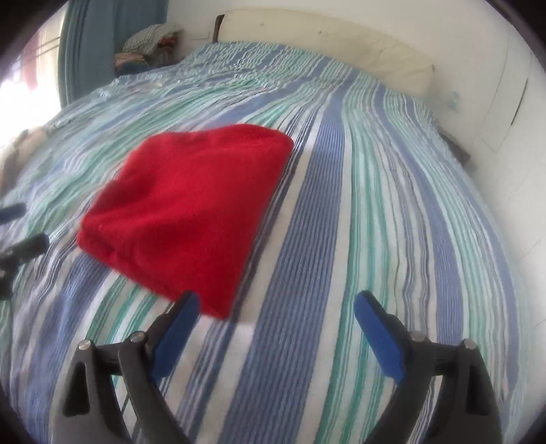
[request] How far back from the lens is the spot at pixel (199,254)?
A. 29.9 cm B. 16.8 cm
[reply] B.
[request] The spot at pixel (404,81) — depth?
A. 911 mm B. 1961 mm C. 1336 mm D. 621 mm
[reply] A.
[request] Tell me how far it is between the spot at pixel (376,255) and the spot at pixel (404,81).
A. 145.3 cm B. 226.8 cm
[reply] A.
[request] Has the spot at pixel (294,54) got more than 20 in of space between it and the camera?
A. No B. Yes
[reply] B.
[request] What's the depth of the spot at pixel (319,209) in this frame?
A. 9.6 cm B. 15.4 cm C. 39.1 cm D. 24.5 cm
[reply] D.
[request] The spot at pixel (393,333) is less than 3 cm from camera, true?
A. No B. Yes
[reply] A.
